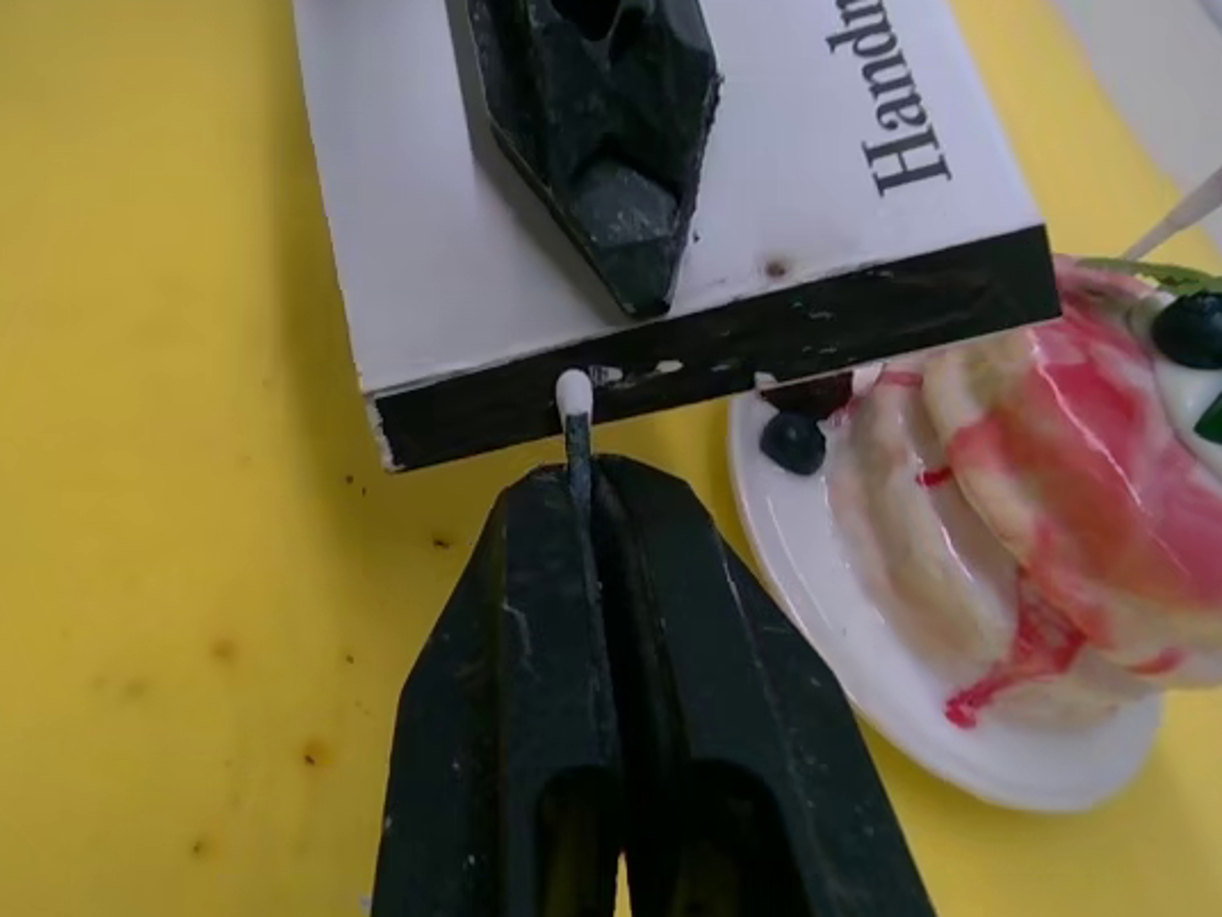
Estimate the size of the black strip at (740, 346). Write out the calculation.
Physical size ≈ 8.3 cm
Edge pixels: (385, 435), (1049, 270)
Size in pixels = √((1049 - 385)² + (435 - 270)²) = 684 px
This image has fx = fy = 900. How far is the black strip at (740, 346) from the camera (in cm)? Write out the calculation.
Distance from the camera = focal length · physical size / size in pixels = 900 · 8.3 / 684 = 10.9 cm
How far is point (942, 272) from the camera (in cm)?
10.5
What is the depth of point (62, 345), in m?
0.153
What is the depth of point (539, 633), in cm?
6.7
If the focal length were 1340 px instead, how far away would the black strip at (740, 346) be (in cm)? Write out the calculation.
Distance from the camera = focal length · physical size / size in pixels = 1340 · 8.3 / 684 = 16.3 cm
